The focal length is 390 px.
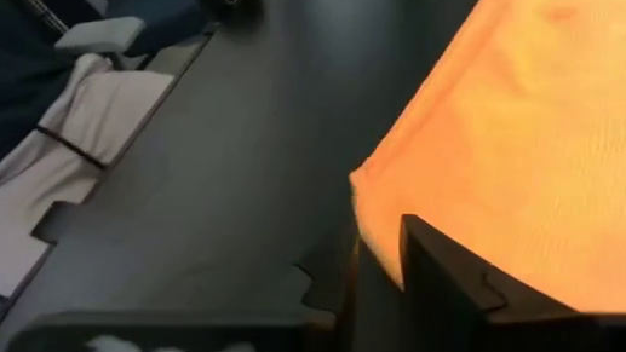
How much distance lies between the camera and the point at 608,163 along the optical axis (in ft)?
0.481

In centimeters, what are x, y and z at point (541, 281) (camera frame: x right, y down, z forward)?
(7.9, 3.6, 13.0)

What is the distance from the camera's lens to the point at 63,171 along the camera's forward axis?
2.456 feet

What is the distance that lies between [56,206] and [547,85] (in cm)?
29.7

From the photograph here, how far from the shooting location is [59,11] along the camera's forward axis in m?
1.266

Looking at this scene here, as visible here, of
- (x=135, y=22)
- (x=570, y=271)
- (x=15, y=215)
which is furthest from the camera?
(x=135, y=22)

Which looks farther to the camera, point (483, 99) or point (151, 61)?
point (151, 61)

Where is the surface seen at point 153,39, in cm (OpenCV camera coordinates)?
(-46.6, -40.3, 117.1)

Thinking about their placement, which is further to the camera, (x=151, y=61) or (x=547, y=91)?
(x=151, y=61)

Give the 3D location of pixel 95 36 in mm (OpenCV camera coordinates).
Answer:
(-498, -320, 922)

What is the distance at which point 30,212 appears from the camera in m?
0.708

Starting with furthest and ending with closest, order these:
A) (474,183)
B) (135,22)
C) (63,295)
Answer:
(135,22) → (63,295) → (474,183)

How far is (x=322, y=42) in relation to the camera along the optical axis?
0.859 ft

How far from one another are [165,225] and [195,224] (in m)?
0.020

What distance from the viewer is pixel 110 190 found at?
254mm

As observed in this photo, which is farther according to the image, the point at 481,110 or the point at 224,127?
the point at 224,127

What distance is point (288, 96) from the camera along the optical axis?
24.4 cm

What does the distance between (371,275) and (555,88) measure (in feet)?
0.398

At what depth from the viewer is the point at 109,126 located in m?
0.787

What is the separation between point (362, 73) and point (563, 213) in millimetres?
134

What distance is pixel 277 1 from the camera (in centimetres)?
31.2

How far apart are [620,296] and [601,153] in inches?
2.34

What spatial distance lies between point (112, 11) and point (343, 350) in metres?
1.516
